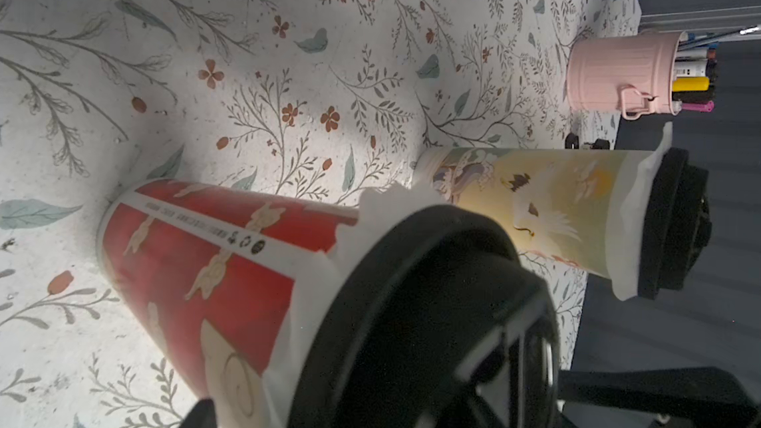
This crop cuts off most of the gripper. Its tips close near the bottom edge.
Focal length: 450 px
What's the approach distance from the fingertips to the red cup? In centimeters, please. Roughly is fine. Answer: Approximately 5 centimetres
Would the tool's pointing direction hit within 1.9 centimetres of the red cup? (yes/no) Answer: No
